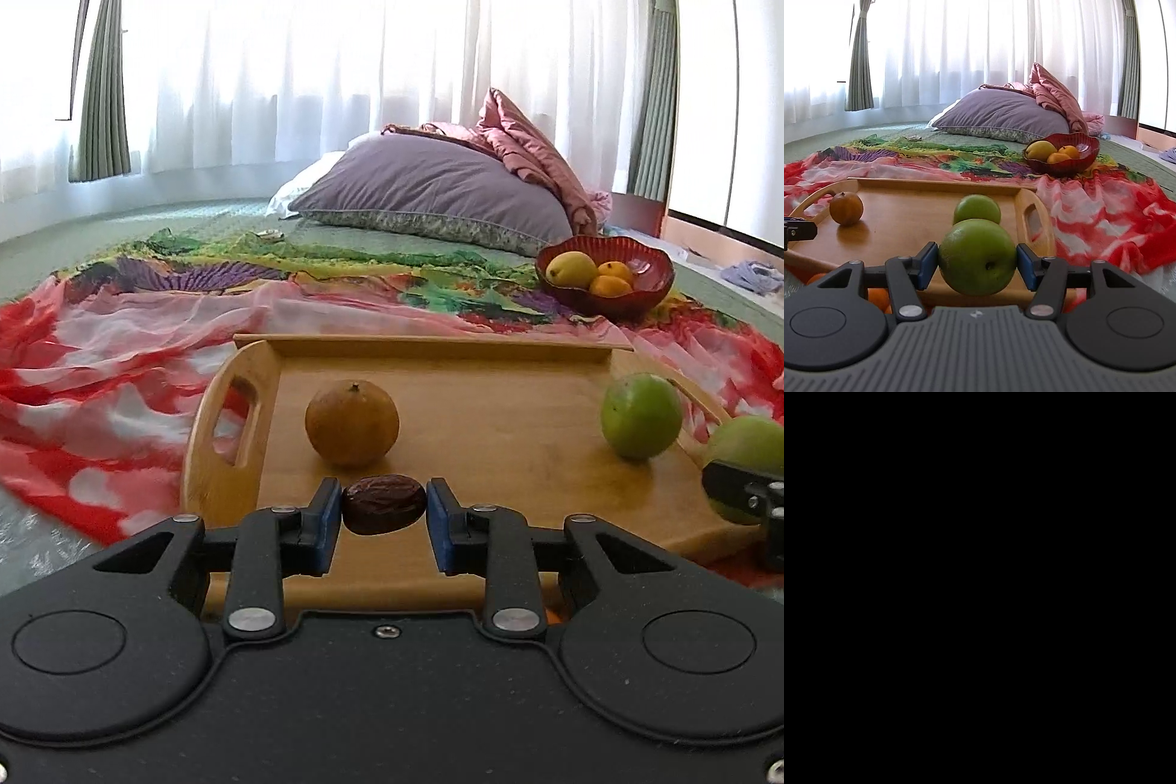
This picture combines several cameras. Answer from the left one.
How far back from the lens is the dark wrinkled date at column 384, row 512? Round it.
That's 14 cm.

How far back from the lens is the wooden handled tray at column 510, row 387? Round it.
That's 35 cm.

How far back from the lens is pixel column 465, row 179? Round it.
That's 94 cm.

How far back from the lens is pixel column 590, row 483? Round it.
That's 25 cm.

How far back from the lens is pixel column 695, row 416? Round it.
That's 31 cm.

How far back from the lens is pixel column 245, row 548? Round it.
That's 8 cm.

